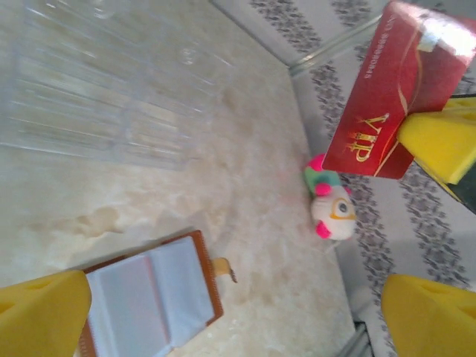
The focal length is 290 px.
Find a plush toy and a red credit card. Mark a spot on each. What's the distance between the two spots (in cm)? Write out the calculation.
Plush toy: pixel (332, 212), depth ~ 60.6 cm
Red credit card: pixel (422, 48), depth ~ 13.5 cm
Difference across the image ~ 17.4 cm
Depth difference = 60.6 - 13.5 = 47.1 cm
Distance = sqrt(difference across the image**2 + depth difference**2) = sqrt(17.4**2 + 47.1**2) = 50.2 cm
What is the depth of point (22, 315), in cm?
6.6
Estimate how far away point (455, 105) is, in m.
0.161
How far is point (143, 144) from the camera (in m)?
0.334
